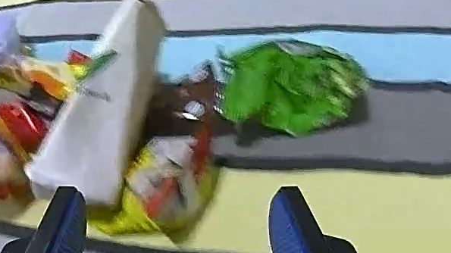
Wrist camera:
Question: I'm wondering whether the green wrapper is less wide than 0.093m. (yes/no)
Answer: yes

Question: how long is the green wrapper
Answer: 0.061m

